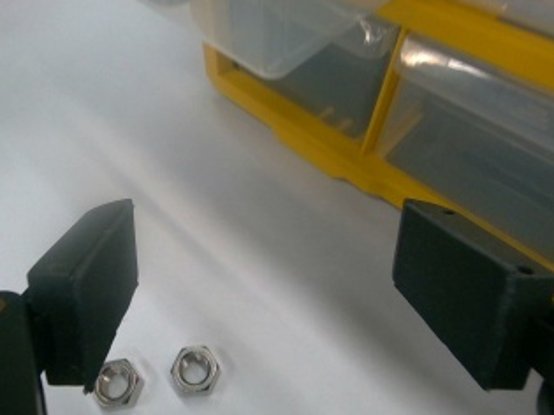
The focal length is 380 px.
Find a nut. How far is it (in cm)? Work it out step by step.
Location: (196, 370)
Edges: (171, 371), (218, 371)
Span in the image = 218 - 171 = 47 px
Real span: about 2.3 cm
Depth = focal length * real span / span in the image = 380 * 2.3 / 47 = 18.6 cm
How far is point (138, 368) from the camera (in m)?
0.195
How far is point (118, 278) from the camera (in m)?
0.086
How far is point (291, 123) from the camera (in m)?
0.252
